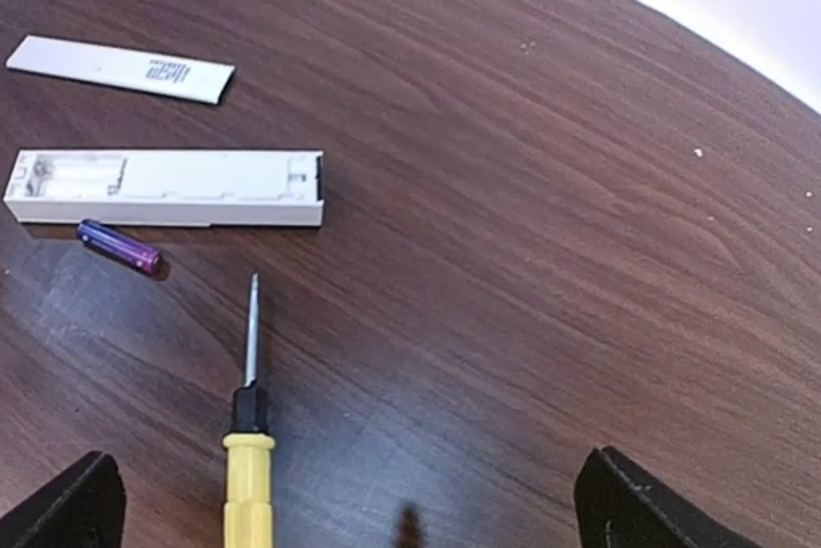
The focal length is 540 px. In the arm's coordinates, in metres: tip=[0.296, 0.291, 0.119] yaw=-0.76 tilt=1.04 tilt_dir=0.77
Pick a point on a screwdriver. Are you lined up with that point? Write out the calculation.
Screwdriver: at (248, 443)
Where the gripper would land if it went straight down: (333, 515)
Offset right in the image ≈ -0.030 m
Offset up in the image ≈ 0.025 m
Image right, in the arm's axes = (cos(yaw), sin(yaw)) = (cos(-0.76), sin(-0.76)) = (0.725, -0.689)
Image up, in the arm's axes = (-sin(yaw), cos(yaw)) = (0.689, 0.725)
Move = offset right × image right + offset up × image up = -0.030 × (0.725, -0.689) + 0.025 × (0.689, 0.725) = (-0.005, 0.039) m
Goal = tip + move = (0.296, 0.291) + (-0.005, 0.039) = (0.291, 0.330) m
Length of the move = √((-0.005)² + 0.039²) = 0.039 m
Lined up (within 0.02 m)? 0.039 ≥ 0.02, so no
